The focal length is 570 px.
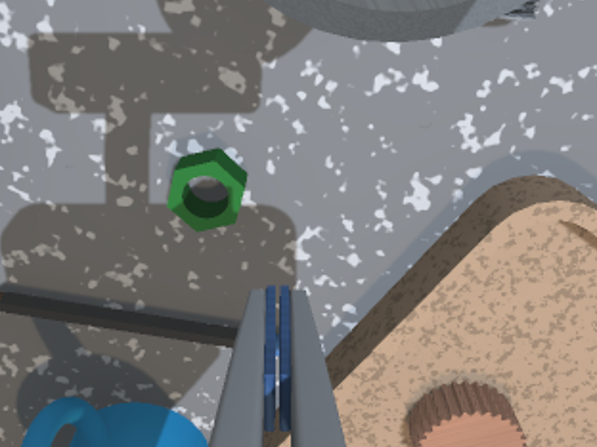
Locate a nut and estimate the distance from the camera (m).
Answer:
(205, 209), 0.213 m

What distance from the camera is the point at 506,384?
0.852ft

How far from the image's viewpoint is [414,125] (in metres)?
0.20

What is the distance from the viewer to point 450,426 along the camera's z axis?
247 mm

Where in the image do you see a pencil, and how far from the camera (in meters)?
[110, 318], 0.235 meters

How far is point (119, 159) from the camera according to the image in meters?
0.21

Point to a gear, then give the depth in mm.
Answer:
(465,436), 250 mm

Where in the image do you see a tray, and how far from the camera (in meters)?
(569, 379), 0.258 meters

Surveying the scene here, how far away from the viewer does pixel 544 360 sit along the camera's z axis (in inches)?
9.97
